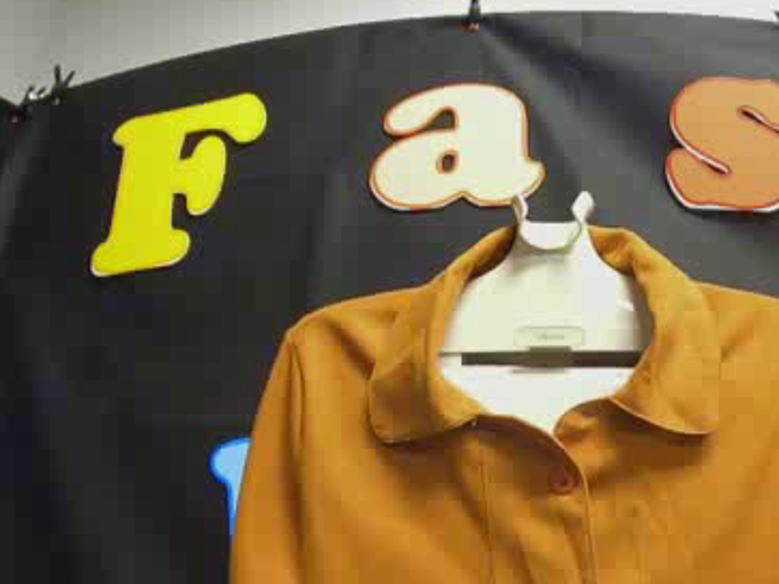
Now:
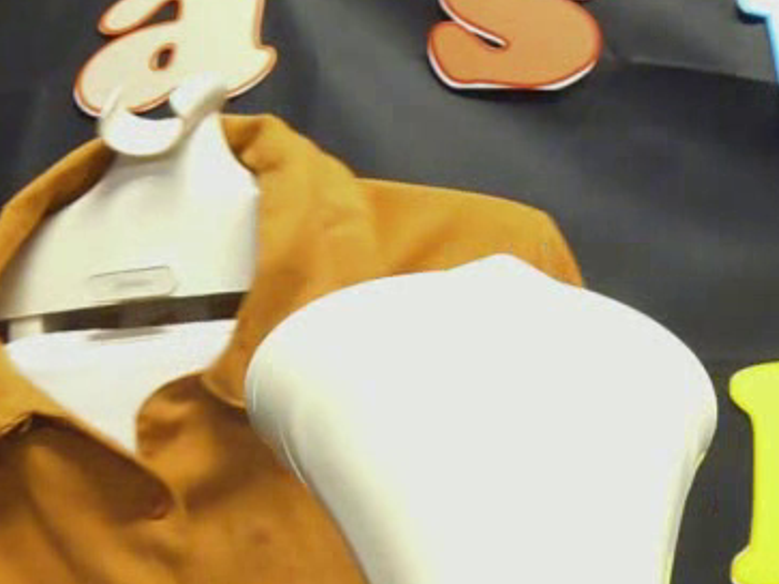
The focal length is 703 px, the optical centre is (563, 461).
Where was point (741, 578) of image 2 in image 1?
out of view
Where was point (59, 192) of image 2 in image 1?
[476, 266]
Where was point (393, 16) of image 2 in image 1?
[632, 137]
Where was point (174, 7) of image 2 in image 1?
[450, 116]
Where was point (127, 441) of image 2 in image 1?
[554, 438]
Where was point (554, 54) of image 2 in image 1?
[767, 181]
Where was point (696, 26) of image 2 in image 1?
out of view
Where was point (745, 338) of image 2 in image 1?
out of view
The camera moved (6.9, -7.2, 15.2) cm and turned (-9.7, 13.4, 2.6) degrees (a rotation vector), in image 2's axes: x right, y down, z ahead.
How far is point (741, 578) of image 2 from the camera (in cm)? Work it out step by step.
Same point in image 1: out of view, so can't triangulate
Depth by eye ≈ 86.0 cm
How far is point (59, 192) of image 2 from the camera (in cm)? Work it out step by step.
Same point in image 1: (476, 266)
Lens distortion: too large to triangulate
Depth by eye ≈ 24.6 cm
